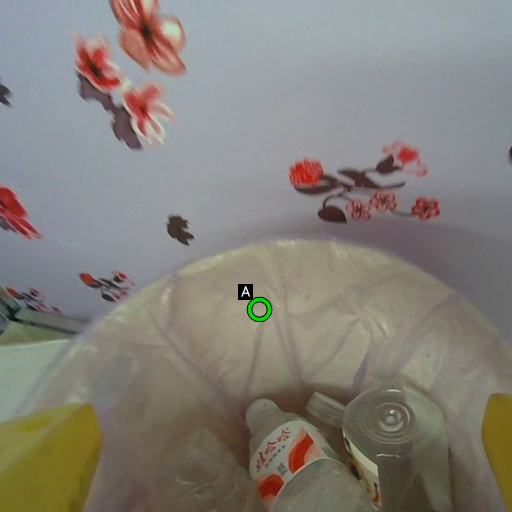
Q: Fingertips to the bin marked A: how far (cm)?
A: 22.8 centimeters
